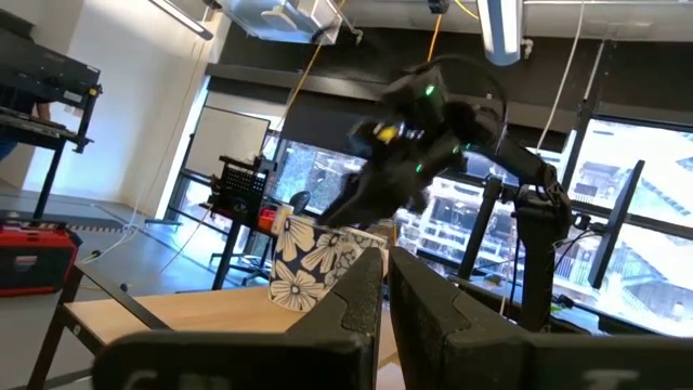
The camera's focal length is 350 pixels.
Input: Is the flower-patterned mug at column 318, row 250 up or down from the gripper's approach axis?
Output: down
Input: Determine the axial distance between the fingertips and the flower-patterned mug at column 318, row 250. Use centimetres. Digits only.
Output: 27.9
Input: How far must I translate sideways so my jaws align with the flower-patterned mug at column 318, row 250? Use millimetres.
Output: 48 left
